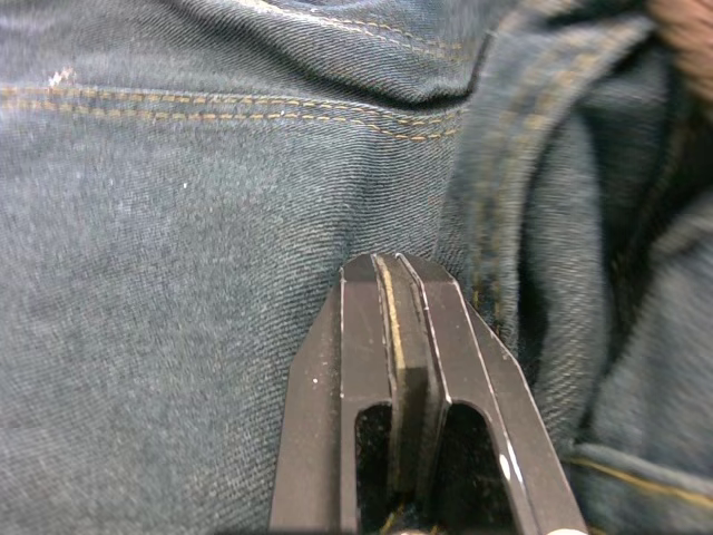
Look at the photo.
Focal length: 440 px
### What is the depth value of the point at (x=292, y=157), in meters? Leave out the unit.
0.106

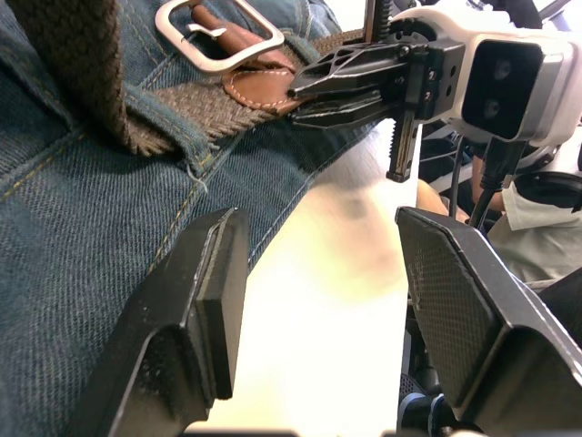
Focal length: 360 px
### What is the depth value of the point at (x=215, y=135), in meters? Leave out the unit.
0.128

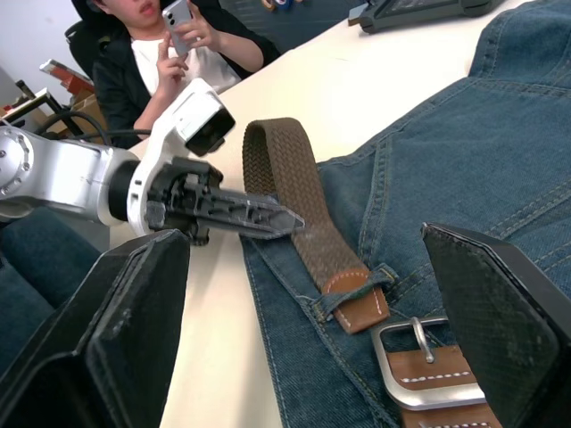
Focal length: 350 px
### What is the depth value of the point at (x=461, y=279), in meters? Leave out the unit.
0.082

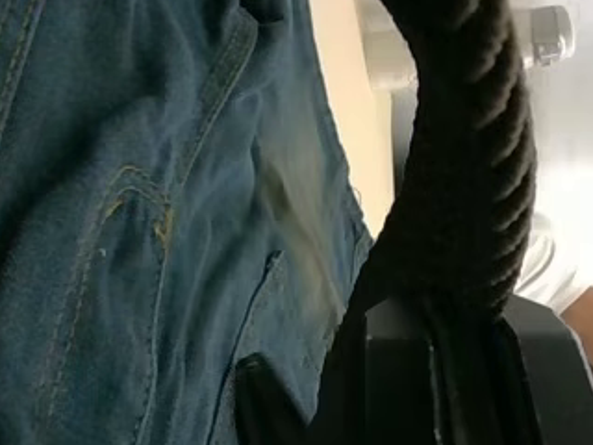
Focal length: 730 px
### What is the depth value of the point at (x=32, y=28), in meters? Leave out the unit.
0.199

